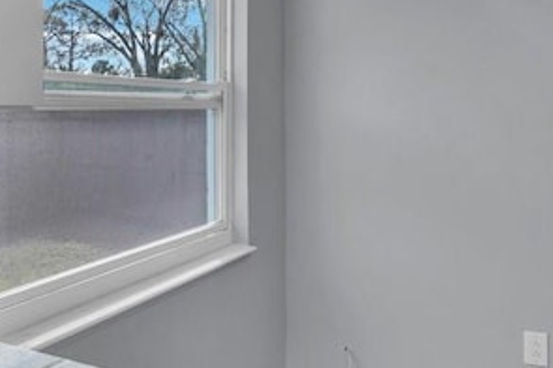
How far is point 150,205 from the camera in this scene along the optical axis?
85.5 inches

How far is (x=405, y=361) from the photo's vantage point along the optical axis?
277 cm

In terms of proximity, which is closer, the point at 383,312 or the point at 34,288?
the point at 34,288

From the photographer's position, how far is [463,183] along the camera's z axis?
8.44 ft

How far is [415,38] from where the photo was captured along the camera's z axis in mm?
2581

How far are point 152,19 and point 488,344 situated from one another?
1.91m

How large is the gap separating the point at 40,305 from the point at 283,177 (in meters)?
1.45

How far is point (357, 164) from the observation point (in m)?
2.77

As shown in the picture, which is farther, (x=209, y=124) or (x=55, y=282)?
(x=209, y=124)

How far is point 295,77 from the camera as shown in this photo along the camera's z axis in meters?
2.83

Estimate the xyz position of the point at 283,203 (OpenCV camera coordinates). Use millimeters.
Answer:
(36, 85, 2923)

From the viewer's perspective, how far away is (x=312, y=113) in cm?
282

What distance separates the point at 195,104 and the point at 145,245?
1.92ft

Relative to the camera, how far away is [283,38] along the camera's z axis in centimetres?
282

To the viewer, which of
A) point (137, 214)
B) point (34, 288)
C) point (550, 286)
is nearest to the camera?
point (34, 288)

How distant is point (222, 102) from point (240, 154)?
0.24 m

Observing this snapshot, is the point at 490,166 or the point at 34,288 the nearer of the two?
the point at 34,288

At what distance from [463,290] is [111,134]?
162 cm

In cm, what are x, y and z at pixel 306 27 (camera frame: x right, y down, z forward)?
(14, -75, 278)

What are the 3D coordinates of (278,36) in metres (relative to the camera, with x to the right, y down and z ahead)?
(0.01, -0.71, 2.77)

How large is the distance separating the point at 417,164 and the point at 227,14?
106 cm

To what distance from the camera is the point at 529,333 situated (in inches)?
100

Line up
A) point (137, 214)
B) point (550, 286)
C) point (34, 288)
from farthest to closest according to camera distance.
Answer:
point (550, 286)
point (137, 214)
point (34, 288)
